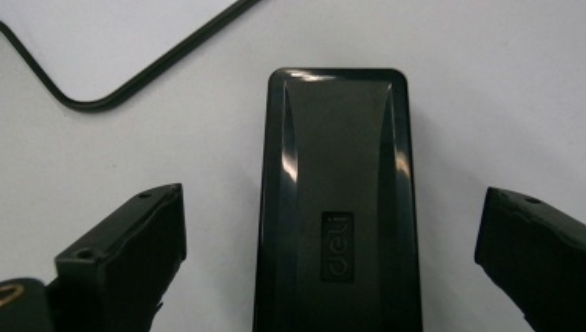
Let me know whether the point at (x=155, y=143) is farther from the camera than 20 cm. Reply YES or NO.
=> NO
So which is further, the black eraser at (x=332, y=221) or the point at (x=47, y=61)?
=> For the black eraser at (x=332, y=221) versus the point at (x=47, y=61), the deeper object is the point at (x=47, y=61).
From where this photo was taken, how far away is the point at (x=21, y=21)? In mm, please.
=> The point at (x=21, y=21) sits 161 mm from the camera.
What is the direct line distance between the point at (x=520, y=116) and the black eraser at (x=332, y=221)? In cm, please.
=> The distance of the point at (x=520, y=116) from the black eraser at (x=332, y=221) is about 10 cm.
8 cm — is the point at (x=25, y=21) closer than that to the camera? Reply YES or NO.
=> NO
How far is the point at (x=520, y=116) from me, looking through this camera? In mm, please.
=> The estimated depth of the point at (x=520, y=116) from the camera is 140 mm.
